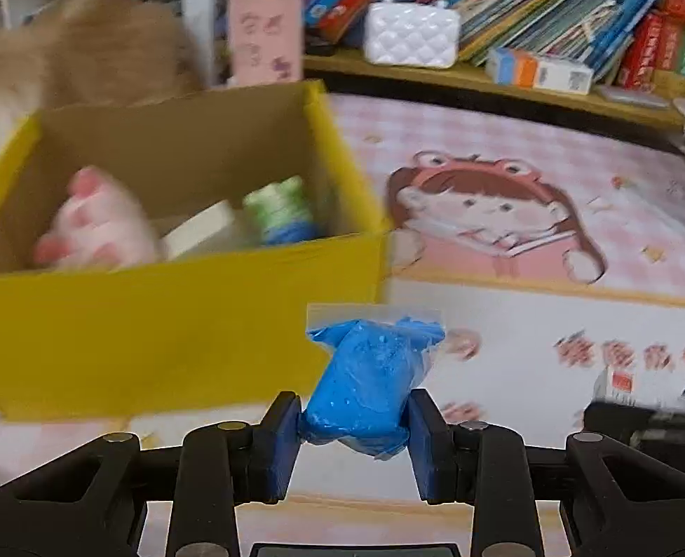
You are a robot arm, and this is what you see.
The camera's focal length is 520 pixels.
Along the viewing direction, how far away is the spot at pixel [209, 362]?
approx. 27.1 centimetres
Let me know the depth of the spot at pixel [265, 287].
approx. 24.4 centimetres
What depth would a depth sensor at the camera report for the spot at pixel [610, 443]?
approx. 8.8 centimetres
In this picture, how far from the camera is the spot at pixel [514, 468]?
approx. 8.1 centimetres
